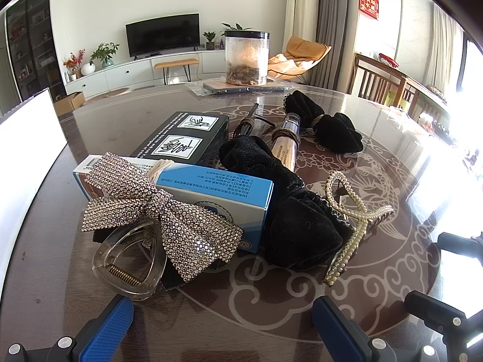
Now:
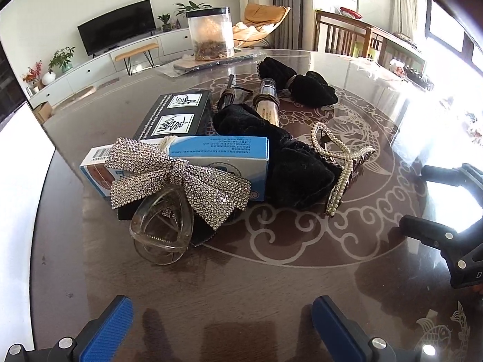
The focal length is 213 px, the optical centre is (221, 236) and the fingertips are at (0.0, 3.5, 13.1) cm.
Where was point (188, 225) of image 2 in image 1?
[158, 268]
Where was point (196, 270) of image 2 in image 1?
[165, 314]
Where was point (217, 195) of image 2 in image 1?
[197, 242]
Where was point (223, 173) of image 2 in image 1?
[211, 215]
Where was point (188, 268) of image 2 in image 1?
[159, 309]
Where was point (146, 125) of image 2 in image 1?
[150, 141]
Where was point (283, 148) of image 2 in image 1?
[289, 198]
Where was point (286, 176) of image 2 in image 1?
[285, 233]
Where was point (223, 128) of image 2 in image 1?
[227, 161]
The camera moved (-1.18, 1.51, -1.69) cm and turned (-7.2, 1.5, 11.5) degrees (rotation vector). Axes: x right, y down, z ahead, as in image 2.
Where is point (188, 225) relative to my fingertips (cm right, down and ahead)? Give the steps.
In image 1: (158, 268)
Lens distortion: small
Corrected for the turn = (158, 268) rotated by (7.2, -1.5, -11.5) degrees = (158, 254)
Parallax in x = 158 - 188 = -30 px
Pixels from centre = 158 - 221 = -63 px
Depth = (focal length * move right - pixels from centre * move ahead) / parallax = (213 * (-1.18) - (-63) * (-1.69)) / (-30) = (-251.34 - 106.47) / (-30) = -357.81 / (-30) = 11.9 cm
Right of the camera = (x - centre x) * depth / focal length = (188 - 221) * 11.9 / 213 = -1.8 cm
Down from the camera = (y - centre y) * depth / focal length = (225 - 236) * 11.9 / 213 = -0.6 cm
From the fingertips = (right, down, depth) - fingertips = (-1.8, -0.6, 11.9) - (0.0, 3.5, 13.1) = (-1.8, -4.1, -1.2) cm
Would the fingertips close on that exact spot? no
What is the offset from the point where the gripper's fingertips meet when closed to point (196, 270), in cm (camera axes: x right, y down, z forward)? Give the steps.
In image 1: (165, 314)
Lens distortion: too large to triangulate
Estimated depth ~ 13.3 cm
Right of the camera = (x - centre x) * depth / focal length = (196 - 221) * 13.3 / 213 = -1.6 cm
Down from the camera = (y - centre y) * depth / focal length = (270 - 236) * 13.3 / 213 = 2.1 cm
From the fingertips = (right, down, depth) - fingertips = (-1.6, 2.1, 13.3) - (0.0, 3.5, 13.1) = (-1.6, -1.4, 0.2) cm
Would the fingertips close on that exact spot? maybe
